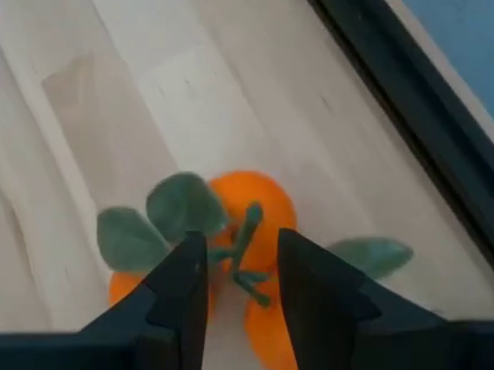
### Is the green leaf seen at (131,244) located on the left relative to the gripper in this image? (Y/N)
Y.

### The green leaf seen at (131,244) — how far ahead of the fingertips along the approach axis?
~33mm.

